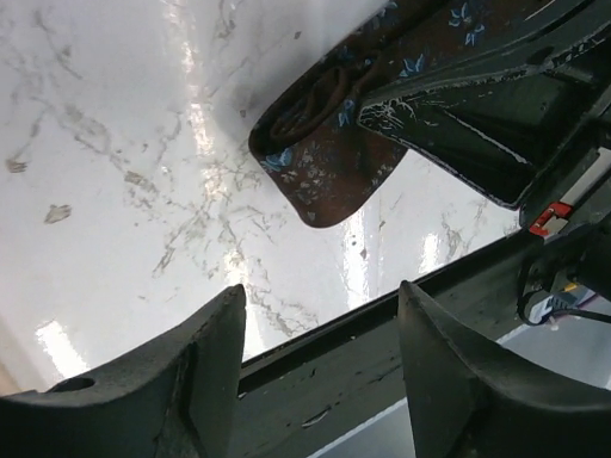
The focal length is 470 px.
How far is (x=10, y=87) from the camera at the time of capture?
0.555 ft

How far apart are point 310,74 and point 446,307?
25.2cm

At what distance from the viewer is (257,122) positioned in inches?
8.54

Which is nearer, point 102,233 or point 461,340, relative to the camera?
point 461,340

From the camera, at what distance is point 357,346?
356 millimetres

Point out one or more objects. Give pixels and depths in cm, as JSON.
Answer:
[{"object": "roll", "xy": [326, 146], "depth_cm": 20.4}]

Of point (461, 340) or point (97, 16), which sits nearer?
point (461, 340)

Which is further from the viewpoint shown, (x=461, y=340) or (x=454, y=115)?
(x=454, y=115)

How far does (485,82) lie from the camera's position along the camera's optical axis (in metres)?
0.17

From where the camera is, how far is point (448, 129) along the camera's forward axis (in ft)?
0.64

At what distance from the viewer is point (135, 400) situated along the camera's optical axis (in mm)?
66

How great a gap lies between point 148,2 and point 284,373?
24.4cm

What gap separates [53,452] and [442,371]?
6.7 centimetres

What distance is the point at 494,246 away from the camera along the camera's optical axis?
1.292ft

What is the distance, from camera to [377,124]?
0.21 meters

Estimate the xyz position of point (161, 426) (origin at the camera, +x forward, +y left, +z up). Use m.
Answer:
(0.074, 0.023, -0.031)

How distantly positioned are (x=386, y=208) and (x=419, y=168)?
0.107ft

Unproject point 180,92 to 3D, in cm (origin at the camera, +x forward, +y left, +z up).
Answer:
(19.9, 5.2, 5.7)
